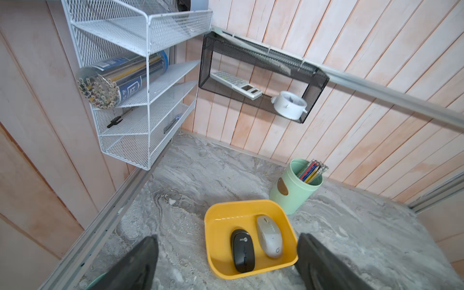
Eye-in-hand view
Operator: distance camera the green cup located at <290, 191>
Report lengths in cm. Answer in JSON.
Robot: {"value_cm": 48}
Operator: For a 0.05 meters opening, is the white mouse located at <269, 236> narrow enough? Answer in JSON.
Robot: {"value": false}
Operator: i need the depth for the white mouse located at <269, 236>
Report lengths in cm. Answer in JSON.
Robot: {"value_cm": 43}
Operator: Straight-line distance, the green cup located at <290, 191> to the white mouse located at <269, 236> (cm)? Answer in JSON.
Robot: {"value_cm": 13}
